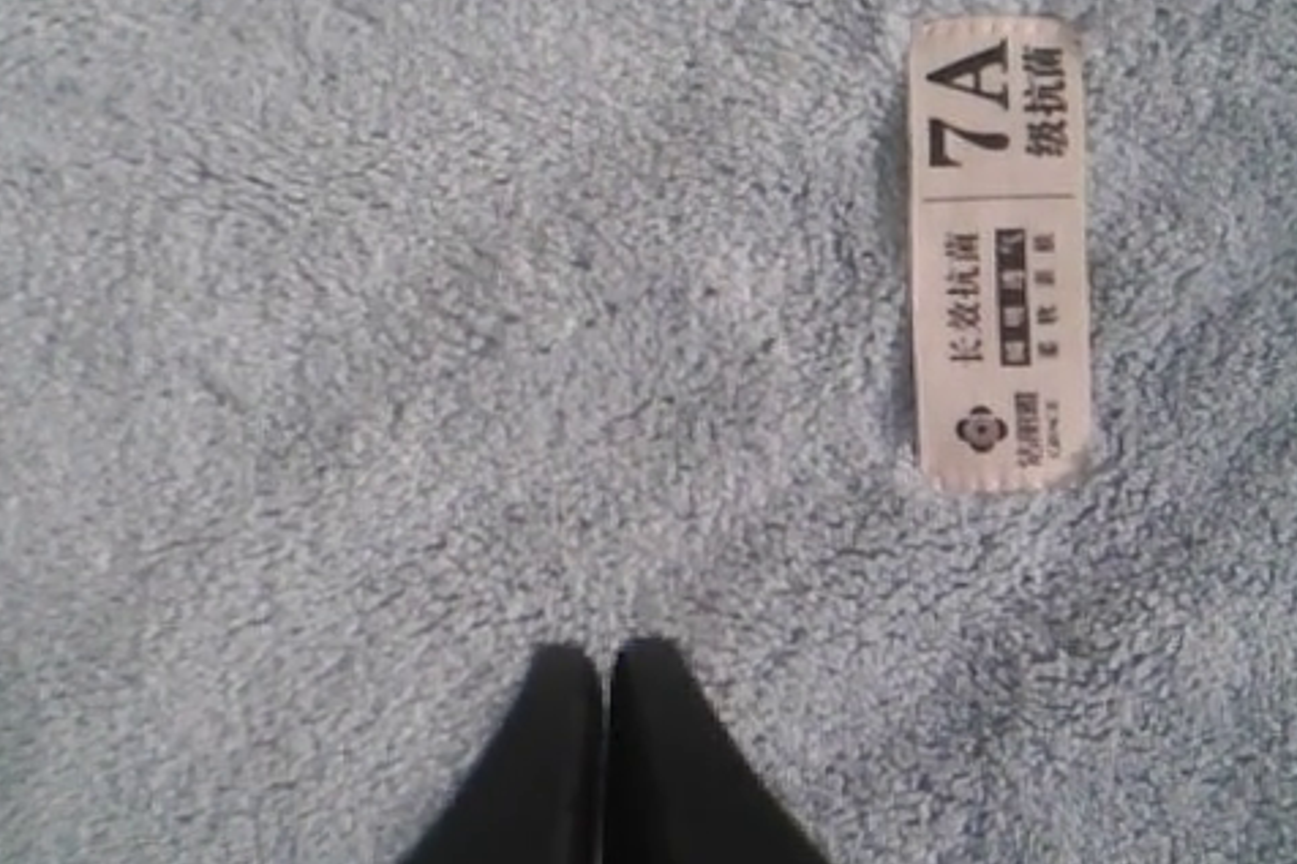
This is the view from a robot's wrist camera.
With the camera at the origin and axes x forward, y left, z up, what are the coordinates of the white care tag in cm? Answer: (16.6, -4.7, 3.5)
